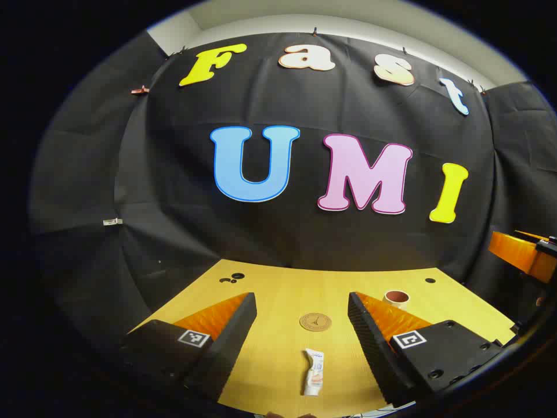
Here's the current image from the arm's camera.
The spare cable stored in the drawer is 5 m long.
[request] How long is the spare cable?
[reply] 5 m
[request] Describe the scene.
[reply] A gripper with two dark and orange fingers reaches over a yellowish tabletop holding a round brown disc, a small white packet and a cup. Behind the table hangs a black cloth with large colourful letters spelling "Fast UMI". Part of another orange and black object is visible at the right edge.
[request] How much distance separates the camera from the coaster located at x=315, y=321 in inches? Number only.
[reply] 16.5
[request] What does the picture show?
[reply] A fisheye view of a two-fingered gripper over a table with a few small items, in front of a black backdrop with colourful letters.
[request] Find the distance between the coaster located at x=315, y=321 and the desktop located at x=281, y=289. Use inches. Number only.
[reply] 7.7
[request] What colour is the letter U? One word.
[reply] Blue
